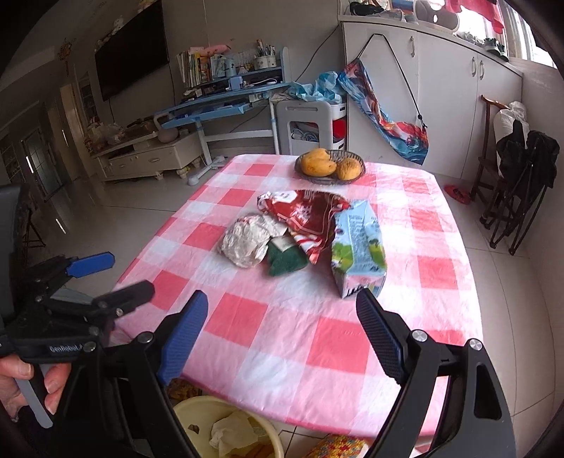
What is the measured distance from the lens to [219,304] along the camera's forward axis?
0.23 m

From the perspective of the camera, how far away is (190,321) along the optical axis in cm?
9.1

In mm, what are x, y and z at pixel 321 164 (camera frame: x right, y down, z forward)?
(76, -138, 399)

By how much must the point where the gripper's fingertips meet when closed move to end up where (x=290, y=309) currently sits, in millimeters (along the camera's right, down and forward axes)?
(8, 41, 93)

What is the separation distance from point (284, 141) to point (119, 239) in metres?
1.24

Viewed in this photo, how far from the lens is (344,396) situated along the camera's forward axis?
14.5cm

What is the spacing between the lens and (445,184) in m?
1.10

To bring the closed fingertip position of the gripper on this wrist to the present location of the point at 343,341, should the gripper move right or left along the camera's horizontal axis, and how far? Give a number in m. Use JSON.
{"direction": "right", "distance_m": 0.059}

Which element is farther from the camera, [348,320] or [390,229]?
[390,229]

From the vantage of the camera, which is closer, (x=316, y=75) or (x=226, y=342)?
(x=226, y=342)

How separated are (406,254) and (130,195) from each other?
2.02 m

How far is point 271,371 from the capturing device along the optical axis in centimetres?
17.2

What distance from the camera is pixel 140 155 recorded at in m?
1.49

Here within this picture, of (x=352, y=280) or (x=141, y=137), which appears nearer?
(x=352, y=280)

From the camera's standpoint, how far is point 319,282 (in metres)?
0.24

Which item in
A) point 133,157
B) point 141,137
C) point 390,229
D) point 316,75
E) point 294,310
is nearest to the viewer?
point 294,310

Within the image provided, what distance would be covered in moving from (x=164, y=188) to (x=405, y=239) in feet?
5.50

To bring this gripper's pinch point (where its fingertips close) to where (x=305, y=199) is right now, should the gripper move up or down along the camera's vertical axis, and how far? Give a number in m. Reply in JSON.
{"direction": "up", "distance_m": 0.088}

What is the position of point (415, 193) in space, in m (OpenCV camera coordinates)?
(0.255, -0.083, 0.354)

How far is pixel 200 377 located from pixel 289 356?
92 millimetres

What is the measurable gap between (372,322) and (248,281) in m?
0.18

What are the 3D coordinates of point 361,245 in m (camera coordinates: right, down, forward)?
(0.090, 0.010, 0.234)

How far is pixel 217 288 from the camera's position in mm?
252

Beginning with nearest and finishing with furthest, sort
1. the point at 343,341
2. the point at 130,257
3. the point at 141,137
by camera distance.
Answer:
the point at 343,341 → the point at 130,257 → the point at 141,137

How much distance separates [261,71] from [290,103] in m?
0.34

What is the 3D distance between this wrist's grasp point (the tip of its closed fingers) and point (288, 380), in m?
0.10

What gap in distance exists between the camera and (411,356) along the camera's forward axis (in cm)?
6.4
